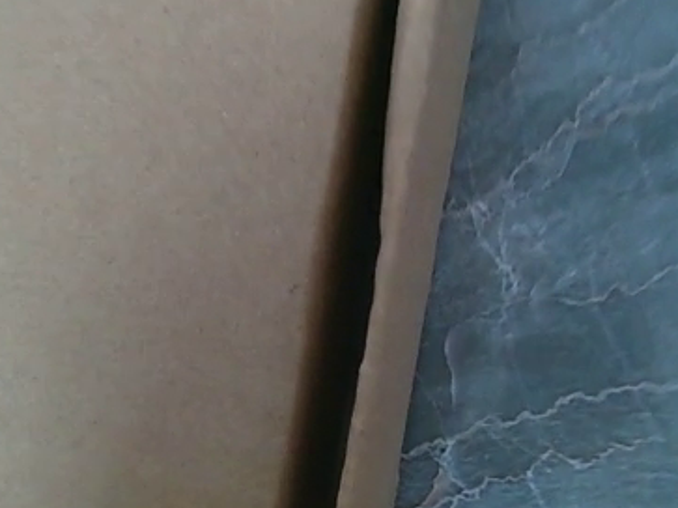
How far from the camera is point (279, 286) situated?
95mm

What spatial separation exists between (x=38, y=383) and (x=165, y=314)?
0.022 meters

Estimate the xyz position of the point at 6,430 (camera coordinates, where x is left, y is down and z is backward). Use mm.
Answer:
(48, 26, -102)

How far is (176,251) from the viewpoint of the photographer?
3.85 inches

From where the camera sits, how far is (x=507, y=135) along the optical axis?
0.137 metres

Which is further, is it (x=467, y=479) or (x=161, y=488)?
(x=467, y=479)

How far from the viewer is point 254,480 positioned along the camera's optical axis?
0.307 feet

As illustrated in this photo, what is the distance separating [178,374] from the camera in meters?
0.097

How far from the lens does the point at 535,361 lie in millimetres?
131

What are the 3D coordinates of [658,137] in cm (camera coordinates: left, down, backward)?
(-5.5, -2.0, -13.0)

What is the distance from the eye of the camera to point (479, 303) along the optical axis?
135mm

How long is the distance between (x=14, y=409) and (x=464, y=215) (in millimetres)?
84

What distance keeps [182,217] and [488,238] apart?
0.062m

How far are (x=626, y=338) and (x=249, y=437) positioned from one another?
7.0 centimetres

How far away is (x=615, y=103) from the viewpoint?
0.133 metres

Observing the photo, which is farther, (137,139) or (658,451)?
(658,451)

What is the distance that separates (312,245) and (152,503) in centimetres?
4.1

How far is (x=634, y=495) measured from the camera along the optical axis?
0.124 m

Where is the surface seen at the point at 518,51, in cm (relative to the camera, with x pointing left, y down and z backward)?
(-3.3, -3.7, -13.8)

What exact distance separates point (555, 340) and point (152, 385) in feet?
0.236

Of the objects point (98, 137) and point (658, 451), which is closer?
point (98, 137)
